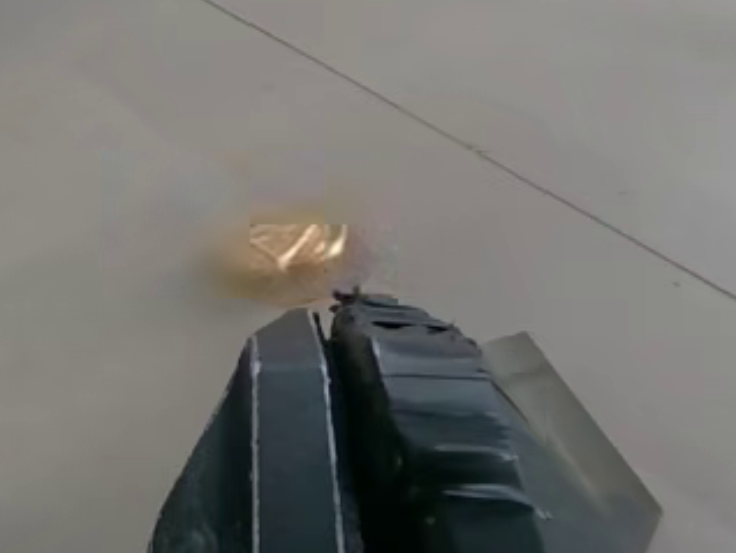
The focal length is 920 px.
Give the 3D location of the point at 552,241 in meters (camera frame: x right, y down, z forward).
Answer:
(0.031, -0.006, 0.162)

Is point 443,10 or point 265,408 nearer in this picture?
point 265,408

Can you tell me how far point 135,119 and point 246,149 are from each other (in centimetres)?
2.7

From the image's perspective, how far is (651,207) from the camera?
0.17 meters

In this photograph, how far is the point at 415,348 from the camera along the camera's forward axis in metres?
0.08

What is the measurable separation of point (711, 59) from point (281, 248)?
103 mm

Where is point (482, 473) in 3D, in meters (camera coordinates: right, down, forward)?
(0.008, 0.013, 0.064)

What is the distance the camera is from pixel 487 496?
62mm

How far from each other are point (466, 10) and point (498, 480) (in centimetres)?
17.0

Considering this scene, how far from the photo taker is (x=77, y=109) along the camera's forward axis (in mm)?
190

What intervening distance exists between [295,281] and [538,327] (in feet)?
0.13

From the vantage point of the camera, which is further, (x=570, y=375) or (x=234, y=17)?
(x=234, y=17)

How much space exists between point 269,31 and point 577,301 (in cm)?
10.2

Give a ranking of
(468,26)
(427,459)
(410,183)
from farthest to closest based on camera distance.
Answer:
(468,26) → (410,183) → (427,459)

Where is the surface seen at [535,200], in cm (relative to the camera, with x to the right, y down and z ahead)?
(3.0, -1.4, 17.0)

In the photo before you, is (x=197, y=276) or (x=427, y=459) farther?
(x=197, y=276)

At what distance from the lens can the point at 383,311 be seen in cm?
9.3

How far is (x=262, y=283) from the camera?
0.506 ft

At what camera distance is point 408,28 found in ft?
0.69

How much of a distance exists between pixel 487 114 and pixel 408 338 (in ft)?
0.38

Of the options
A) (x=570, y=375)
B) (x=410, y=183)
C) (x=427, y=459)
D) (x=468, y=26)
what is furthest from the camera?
(x=468, y=26)

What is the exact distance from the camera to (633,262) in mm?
159

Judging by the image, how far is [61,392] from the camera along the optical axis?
137 millimetres
